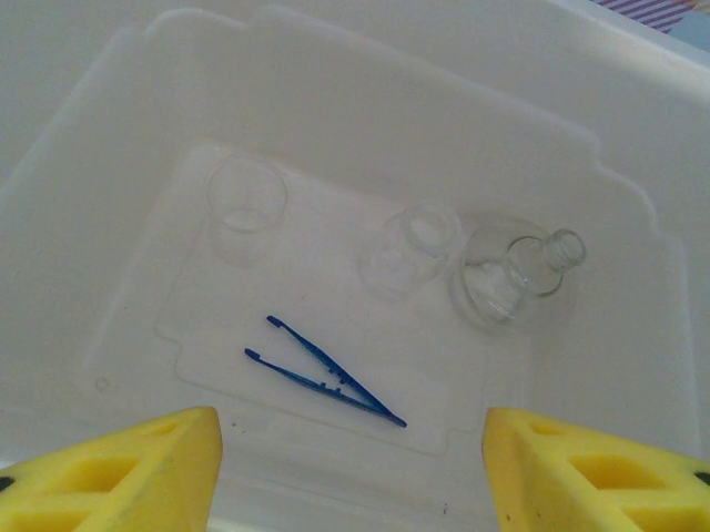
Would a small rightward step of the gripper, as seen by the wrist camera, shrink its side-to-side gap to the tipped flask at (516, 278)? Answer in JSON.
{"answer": "yes"}
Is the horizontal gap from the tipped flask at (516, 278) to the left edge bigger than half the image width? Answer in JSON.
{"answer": "yes"}
